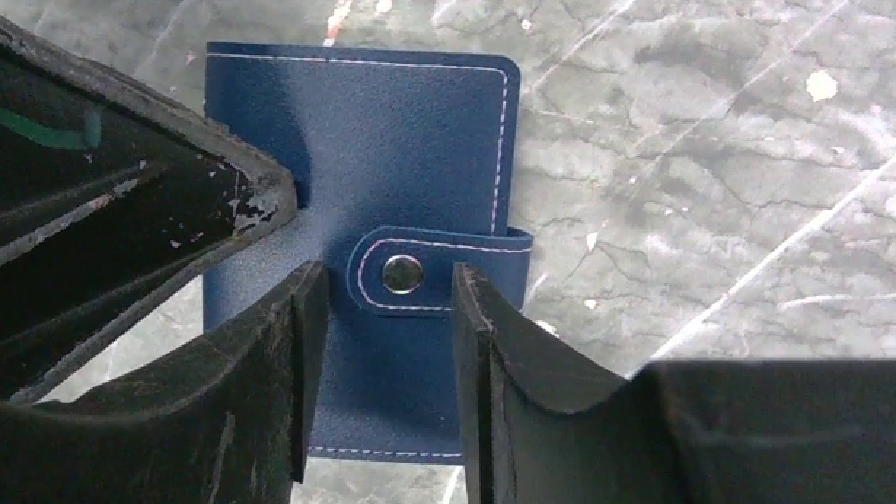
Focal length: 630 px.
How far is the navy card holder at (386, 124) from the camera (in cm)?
15.8
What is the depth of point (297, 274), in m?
0.138
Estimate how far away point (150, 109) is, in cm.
11.1
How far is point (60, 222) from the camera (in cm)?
10.1
